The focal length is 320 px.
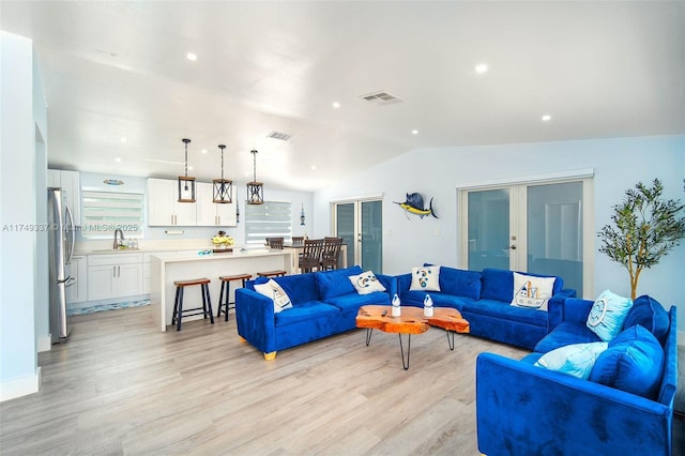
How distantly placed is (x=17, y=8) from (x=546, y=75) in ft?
13.0

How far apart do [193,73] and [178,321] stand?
301 centimetres

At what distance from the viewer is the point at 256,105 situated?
3812mm

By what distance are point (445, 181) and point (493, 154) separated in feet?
3.01

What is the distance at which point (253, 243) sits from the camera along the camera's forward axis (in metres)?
7.93

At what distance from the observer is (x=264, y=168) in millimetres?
6582

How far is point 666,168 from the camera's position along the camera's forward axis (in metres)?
3.74

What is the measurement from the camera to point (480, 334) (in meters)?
3.82

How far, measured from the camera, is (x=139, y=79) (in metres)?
3.15

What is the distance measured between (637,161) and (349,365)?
4.21 m

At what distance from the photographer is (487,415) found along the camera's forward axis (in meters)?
1.80

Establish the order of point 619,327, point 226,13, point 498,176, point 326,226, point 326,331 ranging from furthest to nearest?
1. point 326,226
2. point 498,176
3. point 326,331
4. point 619,327
5. point 226,13

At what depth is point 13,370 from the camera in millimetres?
2566

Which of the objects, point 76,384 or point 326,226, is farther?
point 326,226

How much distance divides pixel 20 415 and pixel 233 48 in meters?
3.15

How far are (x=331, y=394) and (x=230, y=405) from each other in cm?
78

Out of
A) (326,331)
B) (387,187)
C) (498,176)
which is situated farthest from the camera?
(387,187)

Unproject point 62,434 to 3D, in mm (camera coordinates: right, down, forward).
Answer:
(-1853, 1364, 2125)

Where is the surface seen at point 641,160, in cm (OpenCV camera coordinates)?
(362, -82, 389)

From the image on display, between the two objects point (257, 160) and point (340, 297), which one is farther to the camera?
point (257, 160)

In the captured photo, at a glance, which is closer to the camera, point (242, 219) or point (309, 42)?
point (309, 42)

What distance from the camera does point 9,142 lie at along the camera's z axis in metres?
2.58

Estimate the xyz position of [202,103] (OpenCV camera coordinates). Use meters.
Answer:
(-1.61, -1.44, 3.71)
